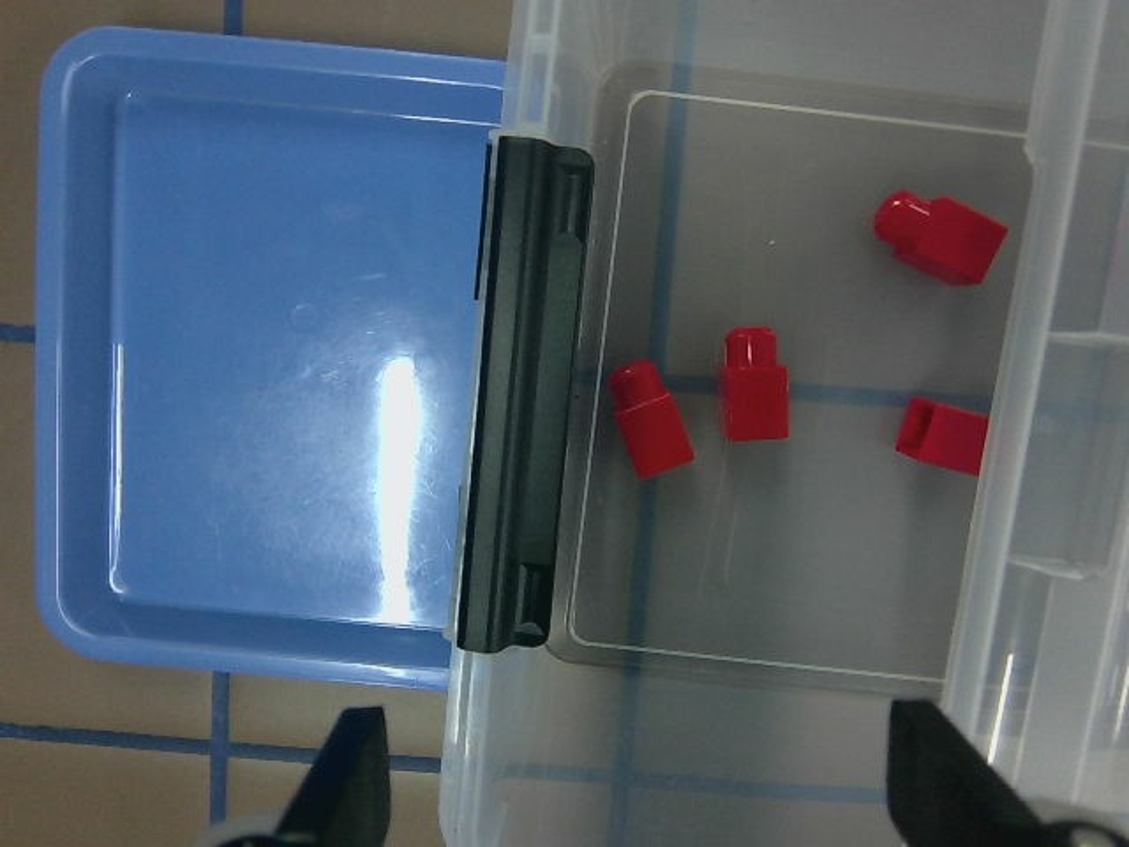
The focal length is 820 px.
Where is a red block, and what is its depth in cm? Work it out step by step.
Pixel: (650, 420)
Opposite edges: (628, 364), (668, 469)
Span in the image = √((668 − 628)² + (469 − 364)²) = 112 px
Real span ≈ 5.8 cm
Distance from the camera = focal length × real span / span in the image = 820 × 5.8 / 112 = 42.5 cm
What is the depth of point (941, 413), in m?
0.416
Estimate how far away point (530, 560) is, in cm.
29.1
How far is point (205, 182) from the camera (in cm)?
44.0
